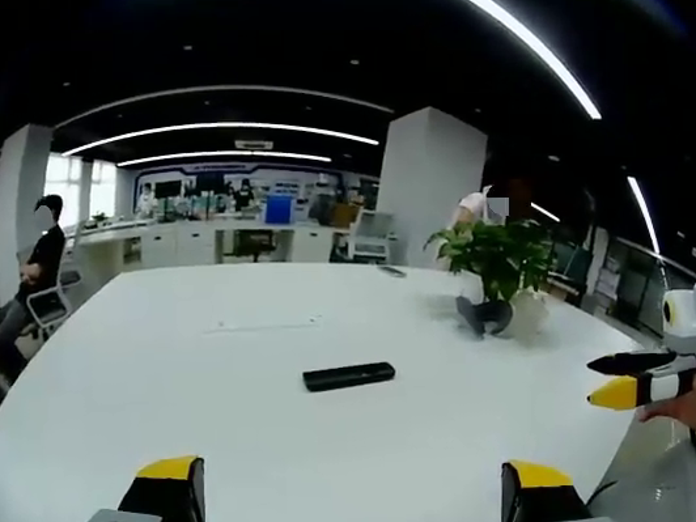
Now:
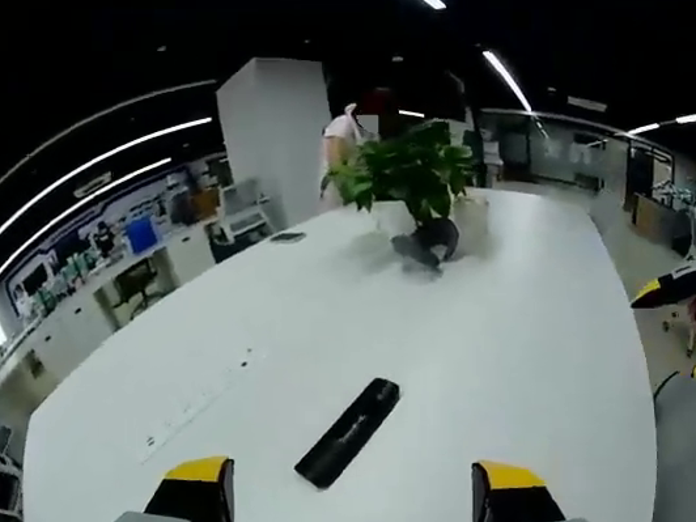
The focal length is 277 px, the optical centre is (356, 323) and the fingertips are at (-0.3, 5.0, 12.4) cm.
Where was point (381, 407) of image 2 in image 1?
[378, 376]
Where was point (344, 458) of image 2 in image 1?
[337, 385]
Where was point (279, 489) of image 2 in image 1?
[281, 382]
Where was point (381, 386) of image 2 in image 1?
[385, 367]
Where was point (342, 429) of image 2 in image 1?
[345, 372]
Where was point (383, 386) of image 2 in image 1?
[387, 368]
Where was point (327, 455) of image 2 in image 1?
[327, 379]
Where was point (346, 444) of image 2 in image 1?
[344, 380]
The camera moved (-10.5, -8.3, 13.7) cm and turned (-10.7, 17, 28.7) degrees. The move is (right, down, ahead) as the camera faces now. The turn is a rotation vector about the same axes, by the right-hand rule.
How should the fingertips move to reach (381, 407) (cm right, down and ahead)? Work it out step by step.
Same point in image 1: (378, 376)
Lens distortion: small
Without the rotation = (378, 376) rotated by (10.7, -17, -28.7) degrees = (308, 329)
Parallax in y = 329 − 407 = -78 px
Pixels from centre = 329 − 323 = 6 px
Depth = (focal length × move down − pixels from centre × move ahead) ÷ parallax = (277 × (-8.3) − 6 × 13.7) ÷ (-78) = (-2299.1 − 82.2) ÷ (-78) = -2381.3 ÷ (-78) = 30.5 cm
Right of the camera ≈ 2.9 cm
Down from the camera ≈ 9.5 cm
From the fingertips = (right, down, depth) − fingertips = (2.9, 9.5, 30.5) − (-0.3, 5.0, 12.4) = (3.2, 4.5, 18.1) cm
Is that point where the fingertips would close? no
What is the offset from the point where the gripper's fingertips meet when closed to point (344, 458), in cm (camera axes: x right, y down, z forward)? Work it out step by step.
Same point in image 1: (337, 385)
Lens distortion: too large to triangulate
Depth by eye ≈ 25.8 cm
Right of the camera ≈ -1.2 cm
Down from the camera ≈ 13.7 cm
From the fingertips = (right, down, depth) − fingertips = (-1.2, 13.7, 25.8) − (-0.3, 5.0, 12.4) = (-0.9, 8.7, 13.4) cm
Is that point where the fingertips would close? no
